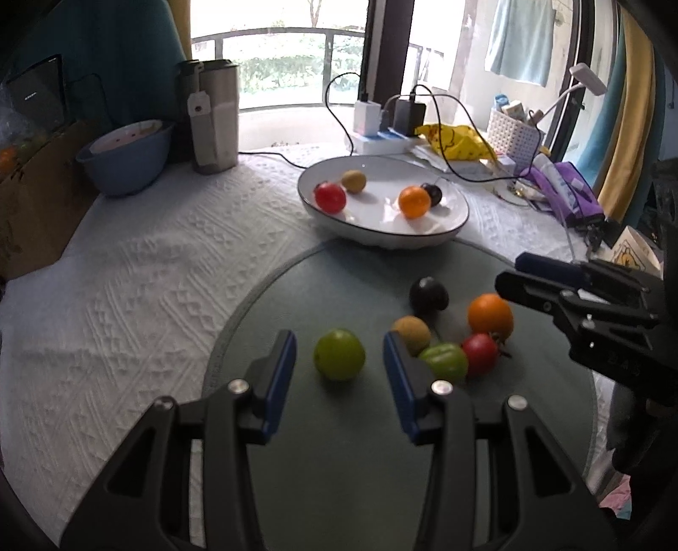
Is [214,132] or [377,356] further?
[214,132]

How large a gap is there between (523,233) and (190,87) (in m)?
0.46

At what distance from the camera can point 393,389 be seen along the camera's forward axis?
91 mm

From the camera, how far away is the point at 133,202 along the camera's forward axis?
0.844 ft

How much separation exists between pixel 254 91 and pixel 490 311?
194.2 centimetres

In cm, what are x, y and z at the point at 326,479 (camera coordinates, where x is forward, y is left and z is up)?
(10.3, 0.5, -10.6)

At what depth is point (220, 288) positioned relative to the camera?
0.18 meters

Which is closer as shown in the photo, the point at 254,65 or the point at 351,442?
the point at 351,442

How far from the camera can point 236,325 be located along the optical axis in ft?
0.53

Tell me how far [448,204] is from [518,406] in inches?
9.57

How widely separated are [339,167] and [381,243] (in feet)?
0.48

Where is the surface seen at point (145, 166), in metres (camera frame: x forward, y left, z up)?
(0.253, 0.255, 0.142)

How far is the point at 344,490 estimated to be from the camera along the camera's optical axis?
3.91 inches

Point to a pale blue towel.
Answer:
(521, 38)

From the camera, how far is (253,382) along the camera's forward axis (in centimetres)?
8.1

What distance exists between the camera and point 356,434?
12.2 centimetres

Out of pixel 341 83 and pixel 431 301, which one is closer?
pixel 431 301

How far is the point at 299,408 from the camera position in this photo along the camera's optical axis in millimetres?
130
